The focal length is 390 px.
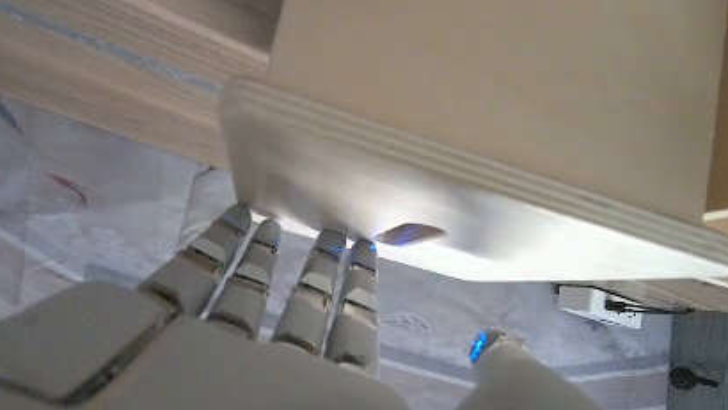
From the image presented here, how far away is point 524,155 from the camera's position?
3.67 inches

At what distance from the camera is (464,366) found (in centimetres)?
71.0

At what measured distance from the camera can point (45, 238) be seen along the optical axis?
48.2 centimetres

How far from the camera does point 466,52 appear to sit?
9.4 cm

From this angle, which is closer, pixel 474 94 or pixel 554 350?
pixel 474 94

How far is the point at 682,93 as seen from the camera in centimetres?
10.7

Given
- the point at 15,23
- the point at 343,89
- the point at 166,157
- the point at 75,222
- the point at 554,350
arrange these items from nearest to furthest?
the point at 343,89, the point at 15,23, the point at 166,157, the point at 75,222, the point at 554,350

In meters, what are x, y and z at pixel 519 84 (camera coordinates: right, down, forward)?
(0.034, -0.024, 0.096)

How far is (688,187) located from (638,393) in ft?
3.287

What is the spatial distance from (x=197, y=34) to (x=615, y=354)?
967mm

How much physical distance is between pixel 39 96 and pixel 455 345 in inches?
26.57

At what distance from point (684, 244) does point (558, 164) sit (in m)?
0.033

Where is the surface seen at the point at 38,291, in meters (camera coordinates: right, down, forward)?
(-0.431, 0.105, 0.465)

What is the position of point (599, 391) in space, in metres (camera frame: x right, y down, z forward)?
(0.475, 0.356, 0.839)

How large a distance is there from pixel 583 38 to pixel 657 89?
2.1cm

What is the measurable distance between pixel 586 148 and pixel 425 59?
0.135 ft

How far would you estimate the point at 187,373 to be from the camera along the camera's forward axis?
5.8 centimetres

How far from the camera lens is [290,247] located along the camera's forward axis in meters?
0.622

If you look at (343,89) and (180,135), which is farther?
(180,135)

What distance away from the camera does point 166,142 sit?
14.94 inches

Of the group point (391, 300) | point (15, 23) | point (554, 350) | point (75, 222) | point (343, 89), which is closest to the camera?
point (343, 89)

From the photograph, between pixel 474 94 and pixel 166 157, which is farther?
pixel 166 157

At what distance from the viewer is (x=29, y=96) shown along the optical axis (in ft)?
1.157
